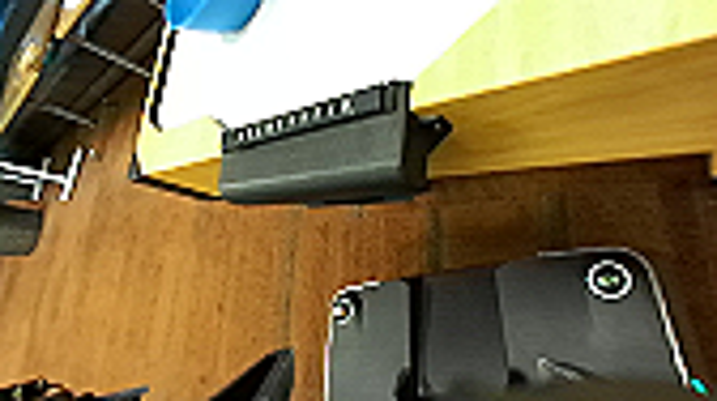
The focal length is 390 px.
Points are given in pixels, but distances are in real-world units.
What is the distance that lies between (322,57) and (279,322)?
1292 millimetres

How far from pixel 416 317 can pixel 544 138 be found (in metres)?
0.60

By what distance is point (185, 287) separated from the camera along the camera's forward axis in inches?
81.58

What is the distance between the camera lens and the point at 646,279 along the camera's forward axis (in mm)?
559

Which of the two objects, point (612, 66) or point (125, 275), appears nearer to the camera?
point (612, 66)

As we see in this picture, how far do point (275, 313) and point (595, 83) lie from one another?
4.810 ft

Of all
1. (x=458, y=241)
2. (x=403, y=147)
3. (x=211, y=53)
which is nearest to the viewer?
(x=403, y=147)

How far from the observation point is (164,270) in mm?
2280

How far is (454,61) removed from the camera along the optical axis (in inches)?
9.96

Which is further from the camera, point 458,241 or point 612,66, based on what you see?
point 458,241

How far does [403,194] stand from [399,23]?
0.450ft

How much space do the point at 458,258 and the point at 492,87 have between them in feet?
2.88

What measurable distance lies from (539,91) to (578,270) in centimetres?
50.0

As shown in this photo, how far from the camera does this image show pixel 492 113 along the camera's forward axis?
0.26 metres

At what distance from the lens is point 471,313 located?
0.74 metres

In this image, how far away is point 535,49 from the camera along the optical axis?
0.21 meters

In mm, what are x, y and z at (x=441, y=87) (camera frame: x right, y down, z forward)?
(56, -75, 255)

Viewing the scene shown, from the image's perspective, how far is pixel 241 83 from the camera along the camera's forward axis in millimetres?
455

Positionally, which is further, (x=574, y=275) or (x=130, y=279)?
(x=130, y=279)

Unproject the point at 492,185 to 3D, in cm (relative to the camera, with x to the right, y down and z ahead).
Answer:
(36.5, -4.0, 104.1)

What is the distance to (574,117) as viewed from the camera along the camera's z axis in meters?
0.25

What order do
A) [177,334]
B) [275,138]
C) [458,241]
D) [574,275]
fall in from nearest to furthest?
1. [275,138]
2. [574,275]
3. [458,241]
4. [177,334]

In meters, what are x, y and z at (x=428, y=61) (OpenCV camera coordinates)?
(0.051, -0.100, 0.277)
